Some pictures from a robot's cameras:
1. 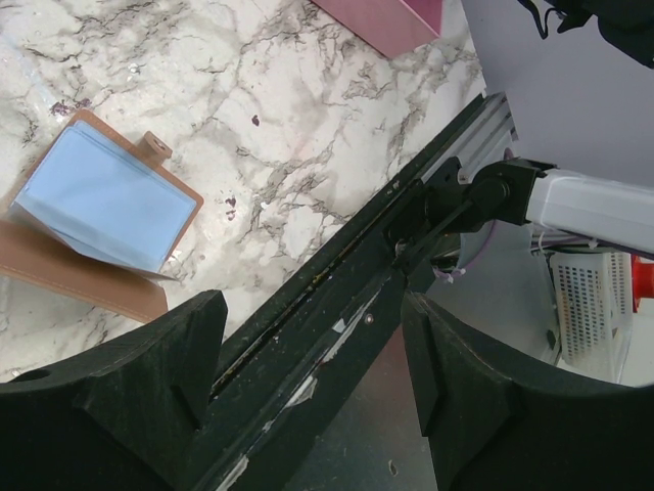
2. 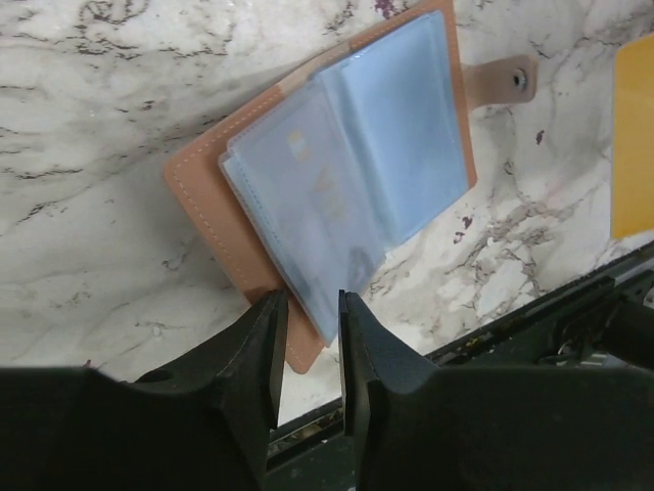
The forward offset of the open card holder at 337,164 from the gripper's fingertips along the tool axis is 5.3 cm.
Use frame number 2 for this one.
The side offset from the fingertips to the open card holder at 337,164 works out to 1.0 cm to the right.
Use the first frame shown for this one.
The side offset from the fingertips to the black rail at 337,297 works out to 1.5 cm to the right.
